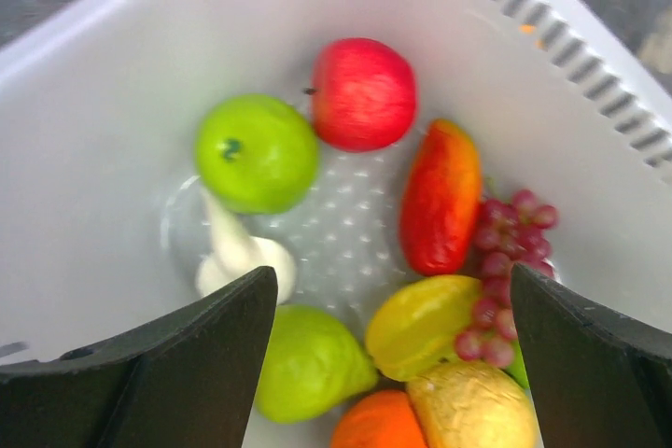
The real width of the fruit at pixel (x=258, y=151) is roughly three inches.
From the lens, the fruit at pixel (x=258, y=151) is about nine inches away.
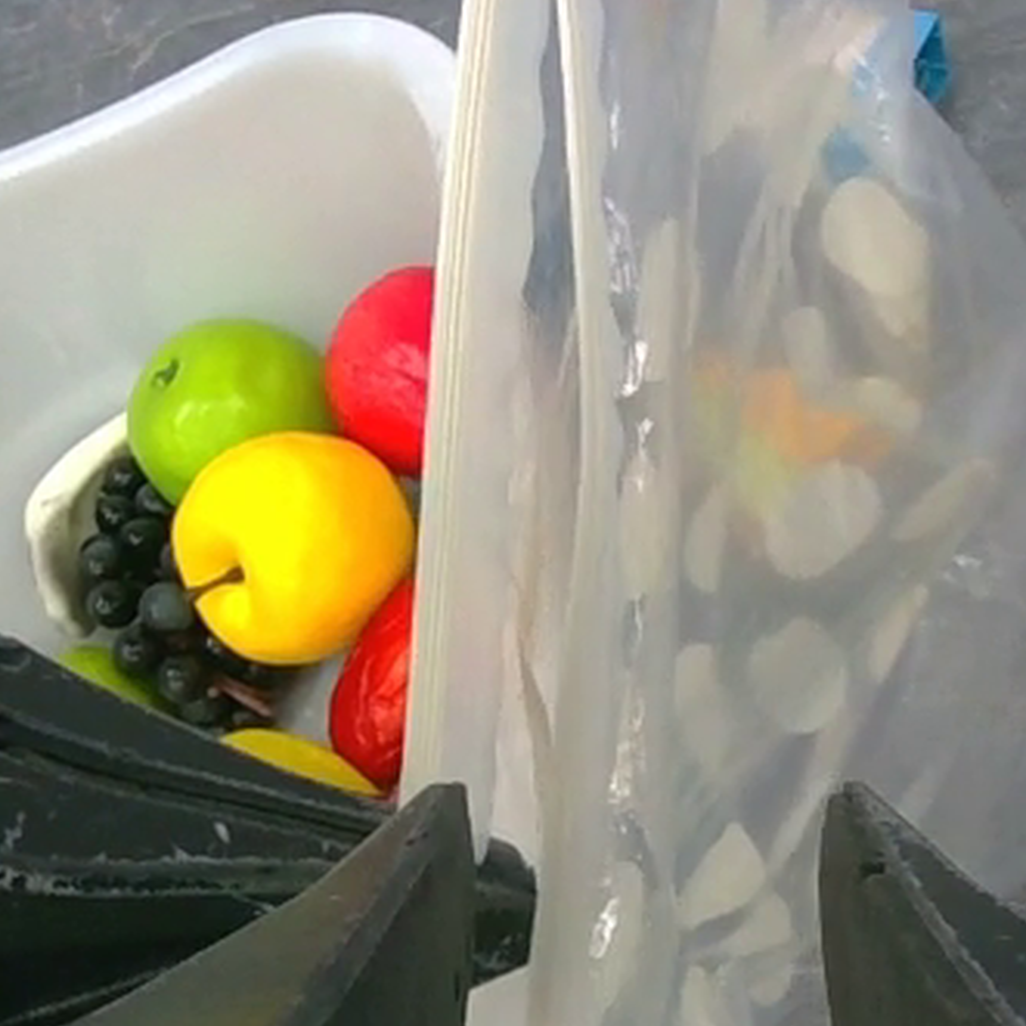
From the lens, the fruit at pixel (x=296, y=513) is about seventeen inches away.
